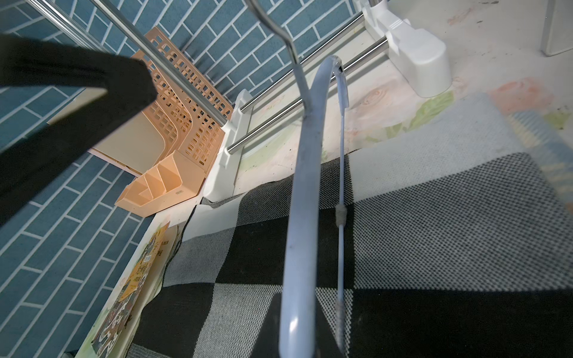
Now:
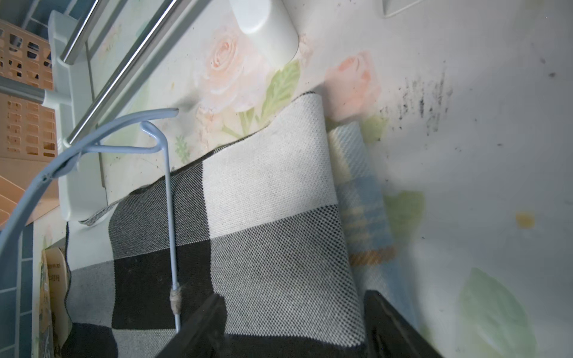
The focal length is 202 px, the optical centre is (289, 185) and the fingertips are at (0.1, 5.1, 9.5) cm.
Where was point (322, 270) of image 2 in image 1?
[521, 208]
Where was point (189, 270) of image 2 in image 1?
[325, 228]
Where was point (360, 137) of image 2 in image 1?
[542, 119]
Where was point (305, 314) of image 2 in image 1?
[491, 264]
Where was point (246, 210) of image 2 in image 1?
[404, 174]
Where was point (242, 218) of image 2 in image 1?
[398, 180]
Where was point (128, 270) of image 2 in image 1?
[250, 233]
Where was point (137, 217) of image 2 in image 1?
[273, 192]
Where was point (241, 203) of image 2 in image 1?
[398, 169]
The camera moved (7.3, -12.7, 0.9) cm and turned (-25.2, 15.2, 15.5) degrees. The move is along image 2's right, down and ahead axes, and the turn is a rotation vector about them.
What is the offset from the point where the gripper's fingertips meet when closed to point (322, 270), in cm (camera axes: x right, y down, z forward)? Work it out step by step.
Same point in image 1: (521, 208)
Lens distortion: small
Corrected for the turn = (521, 208) rotated by (25.2, -15.2, -15.5) degrees = (427, 72)
Shift in y = 72 - 270 = -198 px
Pixels from centre = 72 - 185 = -113 px
Depth = (focal length · move down - pixels from centre · move ahead) / shift = (202 · (-12.7) - (-113) · 0.9) / (-198) = (-2565.4 - (-101.7)) / (-198) = -2463.7 / (-198) = 12.4 cm
Right of the camera ≈ 2.1 cm
Down from the camera ≈ 4.9 cm
From the fingertips = (right, down, depth) - fingertips = (2.1, 4.9, 12.4) - (0.1, 5.1, 9.5) = (2.0, -0.2, 2.9) cm
Between the fingers? no
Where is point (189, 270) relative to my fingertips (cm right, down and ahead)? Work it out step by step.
Same point in image 1: (325, 228)
Lens distortion: small
Corrected for the turn = (325, 228) rotated by (25.2, -15.2, -15.5) degrees = (269, 134)
Shift in y = 134 - 270 = -136 px
Pixels from centre = 134 - 185 = -51 px
Depth = (focal length · move down - pixels from centre · move ahead) / shift = (202 · (-12.7) - (-51) · 0.9) / (-136) = (-2565.4 - (-45.9)) / (-136) = -2519.5 / (-136) = 18.5 cm
Right of the camera ≈ -9.2 cm
Down from the camera ≈ 7.3 cm
From the fingertips = (right, down, depth) - fingertips = (-9.2, 7.3, 18.5) - (0.1, 5.1, 9.5) = (-9.3, 2.2, 9.0) cm
Between the fingers? no
